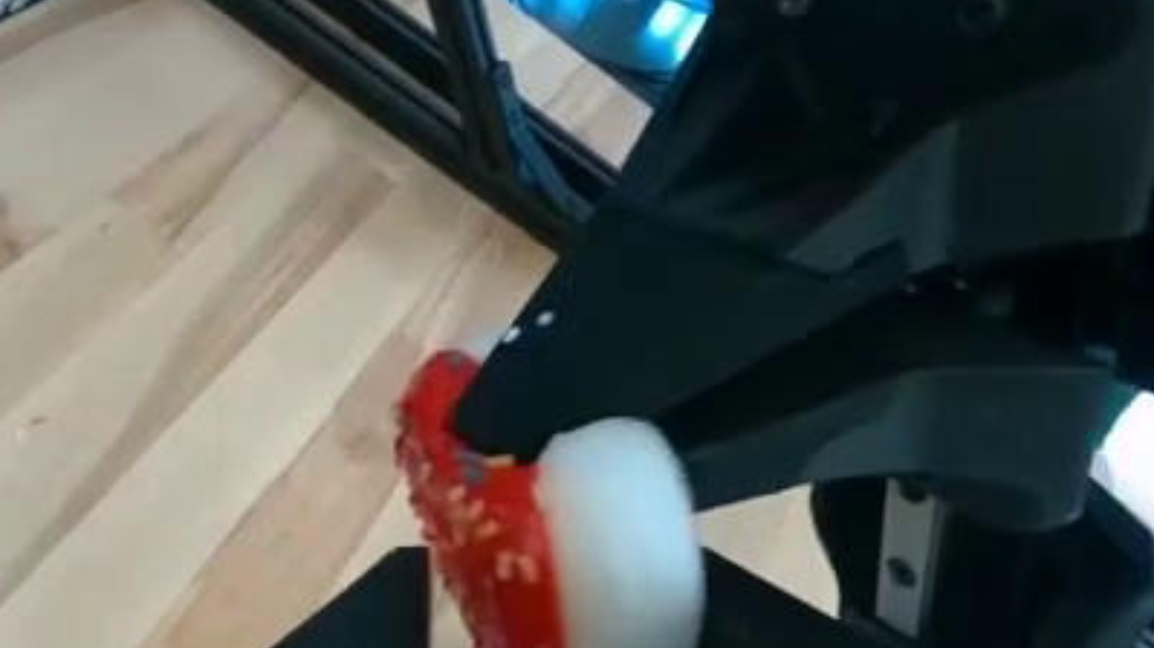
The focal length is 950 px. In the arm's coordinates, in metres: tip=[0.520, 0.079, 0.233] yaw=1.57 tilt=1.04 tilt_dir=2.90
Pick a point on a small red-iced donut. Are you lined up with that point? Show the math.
Small red-iced donut: at (542, 574)
Going straight down, the gripper lands at: (572, 601)
Offset right in the picture: about -0.011 m
Offset up in the picture: about -0.006 m (measured in the arm's xy plane; from this camera angle, the point appears above the landing spot)
Picture right, in the arm's axes = (cos(yaw), sin(yaw)) = (cos(1.57), sin(1.57)) = (0.001, 1.000)
Picture up, in the arm's axes = (-sin(yaw), cos(yaw)) = (-1.000, 0.001)
Move = offset right * picture right + offset up * picture up = -0.011 * (0.001, 1.000) + (-0.006) * (-1.000, 0.001) = (0.006, -0.011) m
New position = tip + move = (0.520, 0.079) + (0.006, -0.011) = (0.526, 0.068) m
Distance to move = sqrt(0.006^2 + (-0.011)^2) = 0.013 m
Lined up (within 0.02 m)? 0.013 < 0.02, so yes
